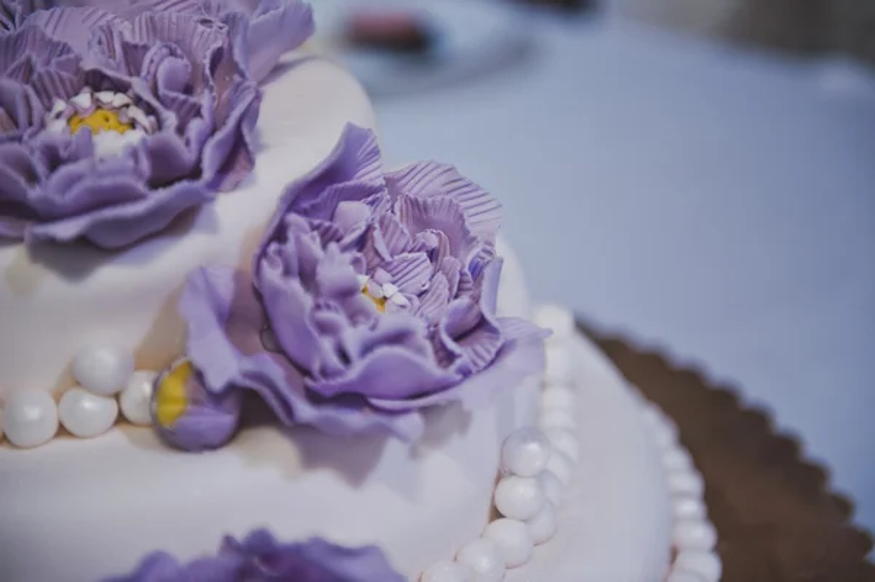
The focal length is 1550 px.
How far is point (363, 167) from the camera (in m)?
0.35
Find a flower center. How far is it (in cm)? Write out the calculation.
Location: (99, 121)
Edge pixels: (67, 120), (133, 124)
Size in pixels = sqrt((133 - 67)^2 + (124 - 120)^2) = 66 px
True size ≈ 1.4 cm
Depth = focal length * true size / size in pixels = 1550 * 1.4 / 66 = 32.9 cm
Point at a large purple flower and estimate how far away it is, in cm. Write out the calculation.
Location: (356, 305)
Edge pixels: (158, 393), (493, 244)
Size in pixels = sqrt((493 - 158)^2 + (393 - 244)^2) = 367 px
True size ≈ 7.8 cm
Depth = focal length * true size / size in pixels = 1550 * 7.8 / 367 = 32.9 cm
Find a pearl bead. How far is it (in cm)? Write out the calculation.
Location: (102, 369)
Edge pixels: (73, 371), (133, 366)
Size in pixels = sqrt((133 - 73)^2 + (371 - 366)^2) = 60 px
True size ≈ 1.3 cm
Depth = focal length * true size / size in pixels = 1550 * 1.3 / 60 = 33.6 cm
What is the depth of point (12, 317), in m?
0.33
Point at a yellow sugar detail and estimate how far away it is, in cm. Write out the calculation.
Location: (172, 394)
Edge pixels: (162, 425), (185, 361)
Size in pixels = sqrt((185 - 162)^2 + (425 - 361)^2) = 68 px
True size ≈ 1.4 cm
Depth = focal length * true size / size in pixels = 1550 * 1.4 / 68 = 31.9 cm
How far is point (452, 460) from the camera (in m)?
0.35
